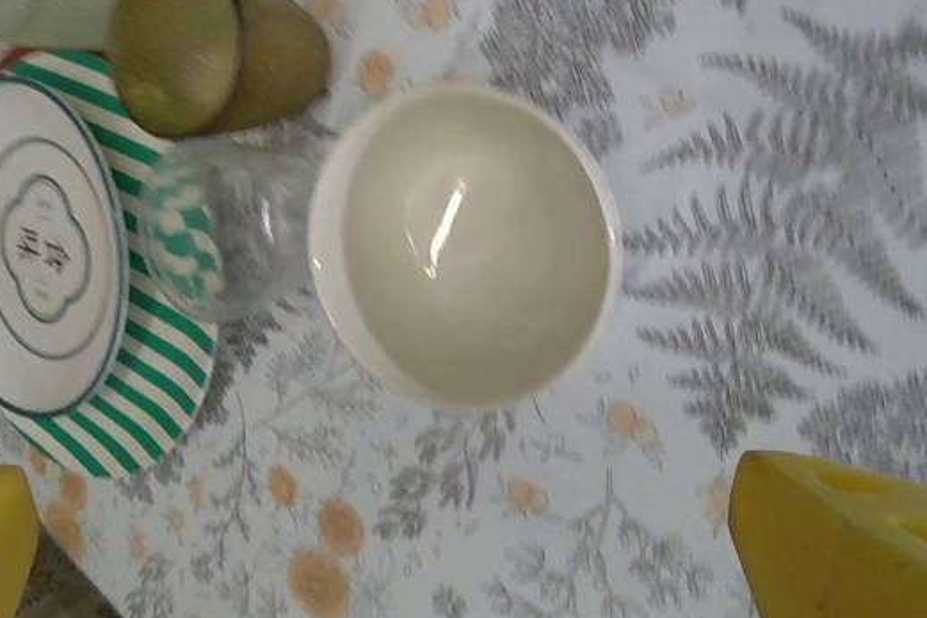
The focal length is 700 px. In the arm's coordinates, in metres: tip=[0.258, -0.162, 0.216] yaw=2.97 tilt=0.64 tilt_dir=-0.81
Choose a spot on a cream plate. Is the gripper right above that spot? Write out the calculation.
Cream plate: at (25, 243)
Where the gripper would land: (611, 309)
Gap right in the picture ≈ -0.354 m
Gap up in the picture ≈ 0.008 m
Picture right, in the arm's axes = (cos(yaw), sin(yaw)) = (cos(2.97), sin(2.97)) = (-0.985, 0.171)
Picture up, in the arm's axes = (-sin(yaw), cos(yaw)) = (-0.171, -0.985)
Move = gap right * picture right + gap up * picture up = -0.354 * (-0.985, 0.171) + 0.008 * (-0.171, -0.985) = (0.347, -0.068) m
Goal = tip + move = (0.258, -0.162) + (0.347, -0.068) = (0.605, -0.230) m
Length of the move = sqrt(0.347^2 + (-0.068)^2) = 0.354 m
Lined up (within 0.02 m)? 0.354 >= 0.02, so no
